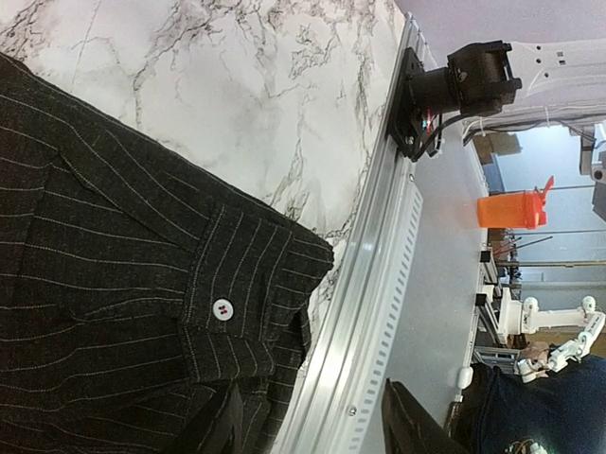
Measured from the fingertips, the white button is 8.2 cm away.
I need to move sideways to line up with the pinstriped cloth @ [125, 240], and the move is 8.2 cm left.
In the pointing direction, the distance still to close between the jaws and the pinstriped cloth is 5.0 cm.
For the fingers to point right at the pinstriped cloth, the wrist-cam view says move up.
